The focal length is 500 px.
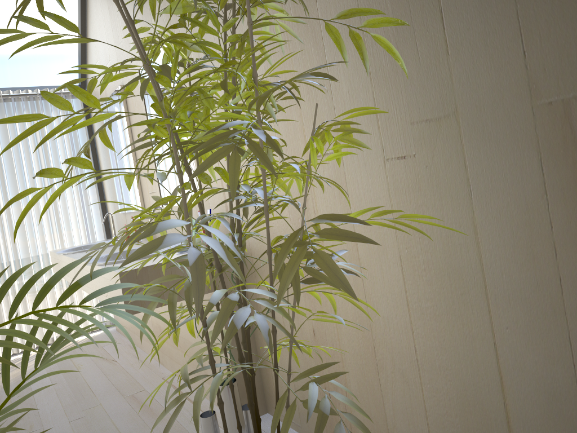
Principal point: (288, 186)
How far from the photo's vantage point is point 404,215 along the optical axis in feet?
2.97

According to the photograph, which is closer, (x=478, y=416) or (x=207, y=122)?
(x=207, y=122)

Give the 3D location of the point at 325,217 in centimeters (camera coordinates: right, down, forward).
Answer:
(6, 5, 83)

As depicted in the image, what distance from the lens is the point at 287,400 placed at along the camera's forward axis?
1024 millimetres

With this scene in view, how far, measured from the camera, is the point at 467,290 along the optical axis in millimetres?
1198

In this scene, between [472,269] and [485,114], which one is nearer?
[485,114]

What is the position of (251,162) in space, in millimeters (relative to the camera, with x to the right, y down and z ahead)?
(-61, -39, 818)

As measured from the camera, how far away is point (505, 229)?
3.57 ft

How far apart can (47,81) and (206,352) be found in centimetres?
1307

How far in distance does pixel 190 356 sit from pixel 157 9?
185 cm

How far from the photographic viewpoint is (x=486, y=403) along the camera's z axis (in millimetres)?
1203

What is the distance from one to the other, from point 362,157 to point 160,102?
0.73 metres

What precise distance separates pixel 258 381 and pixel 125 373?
127cm

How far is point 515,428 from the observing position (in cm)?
114

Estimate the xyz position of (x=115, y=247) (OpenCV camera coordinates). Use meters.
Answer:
(-0.30, 0.11, 0.87)

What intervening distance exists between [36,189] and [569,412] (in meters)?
1.10

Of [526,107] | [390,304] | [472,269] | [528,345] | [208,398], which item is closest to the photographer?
[526,107]

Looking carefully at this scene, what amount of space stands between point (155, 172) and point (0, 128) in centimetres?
177

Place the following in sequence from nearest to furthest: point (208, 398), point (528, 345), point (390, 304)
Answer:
point (528, 345) → point (390, 304) → point (208, 398)

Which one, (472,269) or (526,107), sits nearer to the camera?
(526,107)

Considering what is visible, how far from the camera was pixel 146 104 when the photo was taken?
3.06 m

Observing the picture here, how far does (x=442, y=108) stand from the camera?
118 cm

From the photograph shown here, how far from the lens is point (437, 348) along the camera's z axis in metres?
1.31
